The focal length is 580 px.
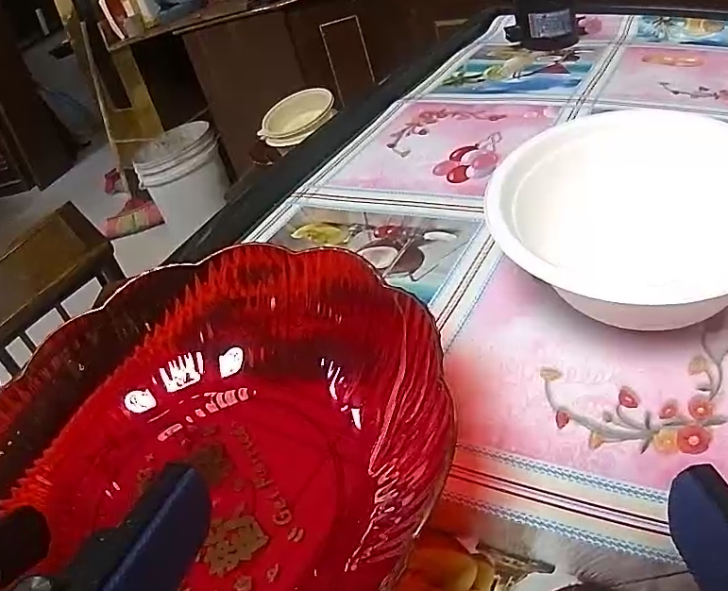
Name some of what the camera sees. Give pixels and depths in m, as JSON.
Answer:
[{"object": "table", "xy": [612, 409], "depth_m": 0.187}, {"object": "large red plate", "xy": [234, 456], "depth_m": 0.219}, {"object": "white bowl", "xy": [645, 220], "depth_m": 0.243}]

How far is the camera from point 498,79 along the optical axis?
0.448 m

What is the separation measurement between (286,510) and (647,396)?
0.134 m

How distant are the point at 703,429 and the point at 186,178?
1.837m

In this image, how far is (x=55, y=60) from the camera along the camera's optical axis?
374.3 cm

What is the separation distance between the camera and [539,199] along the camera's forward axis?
242 millimetres

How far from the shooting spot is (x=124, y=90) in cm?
199.9

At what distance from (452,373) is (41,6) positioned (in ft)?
16.998

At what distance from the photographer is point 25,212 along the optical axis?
307.5cm

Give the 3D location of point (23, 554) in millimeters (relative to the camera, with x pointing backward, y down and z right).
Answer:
(-140, 76, -105)

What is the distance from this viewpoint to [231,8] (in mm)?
1412

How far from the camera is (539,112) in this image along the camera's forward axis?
1.240 ft

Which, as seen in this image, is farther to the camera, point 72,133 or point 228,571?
point 72,133

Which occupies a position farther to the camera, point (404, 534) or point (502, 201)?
point (502, 201)

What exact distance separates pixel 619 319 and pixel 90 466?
22.8 centimetres

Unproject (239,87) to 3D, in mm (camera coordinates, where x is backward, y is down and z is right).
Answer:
(-1563, -589, -366)

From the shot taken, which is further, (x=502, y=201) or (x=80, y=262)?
(x=80, y=262)

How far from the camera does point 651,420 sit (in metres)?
0.178
